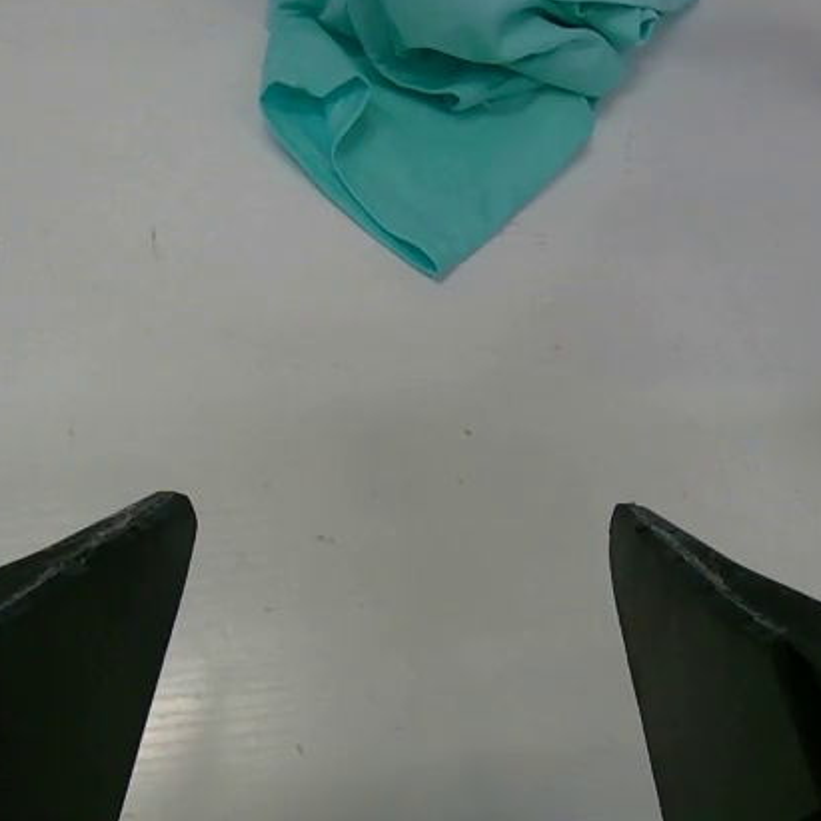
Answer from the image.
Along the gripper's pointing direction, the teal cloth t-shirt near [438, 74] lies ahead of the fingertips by 31.0 cm.
